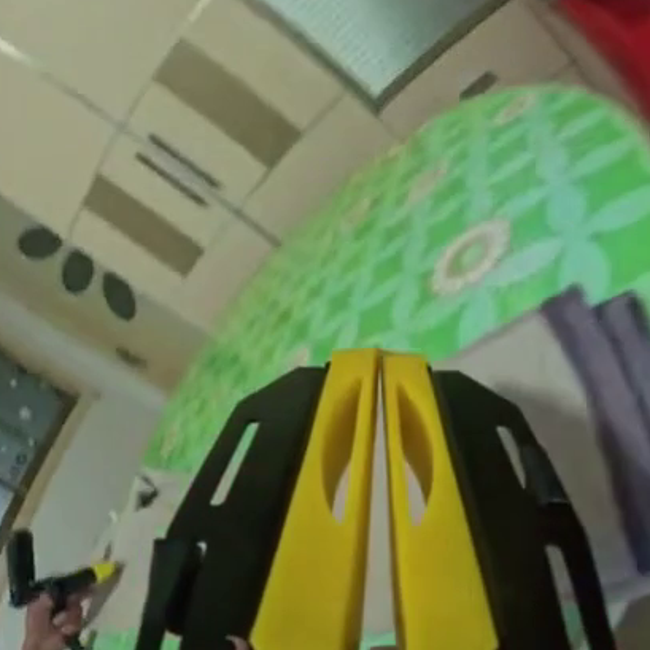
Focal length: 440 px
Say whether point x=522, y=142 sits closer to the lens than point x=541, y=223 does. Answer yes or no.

no

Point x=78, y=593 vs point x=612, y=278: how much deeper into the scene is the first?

38.2 centimetres

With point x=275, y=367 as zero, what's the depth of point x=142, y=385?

209.2 centimetres

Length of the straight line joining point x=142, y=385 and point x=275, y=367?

236.2 centimetres

